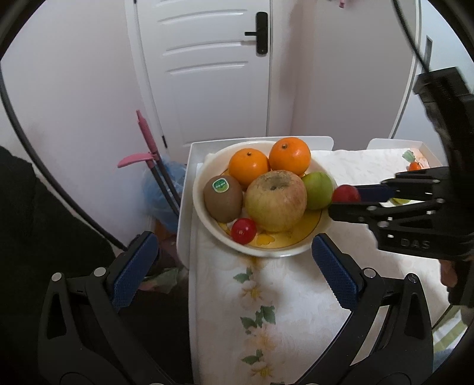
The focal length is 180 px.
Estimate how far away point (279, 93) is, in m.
1.061
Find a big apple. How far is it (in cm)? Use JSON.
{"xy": [275, 201], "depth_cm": 17.9}
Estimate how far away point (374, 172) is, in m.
0.294
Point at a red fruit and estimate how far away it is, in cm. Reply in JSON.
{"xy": [345, 193], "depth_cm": 15.5}
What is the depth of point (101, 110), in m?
0.574
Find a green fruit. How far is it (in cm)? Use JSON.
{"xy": [318, 189], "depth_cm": 20.7}
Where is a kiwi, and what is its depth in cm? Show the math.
Position in the image: (222, 197)
Edges: (205, 207), (243, 190)
Span in pixels = √((243 - 205)² + (207 - 190)²) = 42 px
Real span ≈ 5.1 cm
Depth = focal length × real span / span in pixels = 180 × 5.1 / 42 = 21.9 cm
